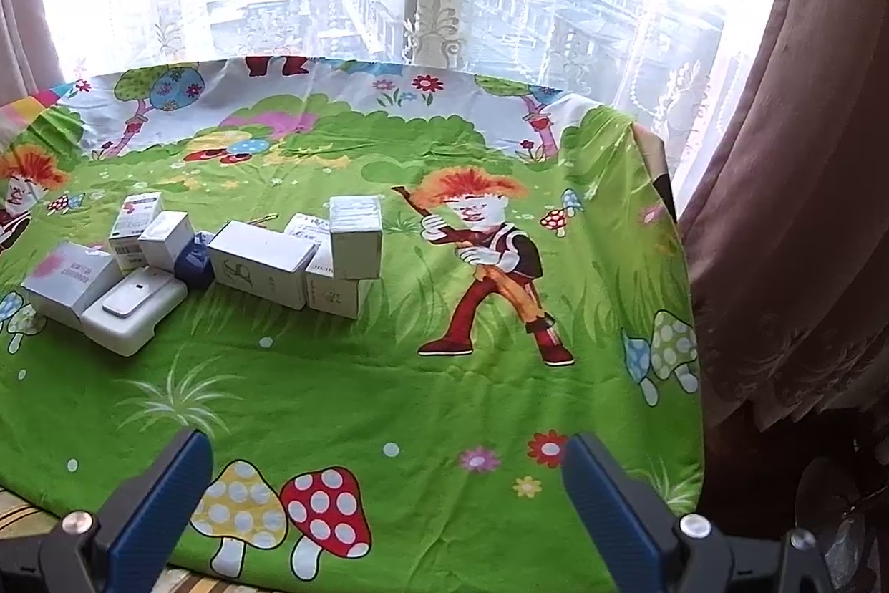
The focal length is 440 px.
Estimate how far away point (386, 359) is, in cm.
31.2
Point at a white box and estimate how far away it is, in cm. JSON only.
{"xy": [260, 261], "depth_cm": 31.3}
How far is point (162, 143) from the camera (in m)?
0.529
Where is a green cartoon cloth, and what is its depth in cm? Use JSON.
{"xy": [387, 452], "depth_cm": 26.6}
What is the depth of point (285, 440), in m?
0.269
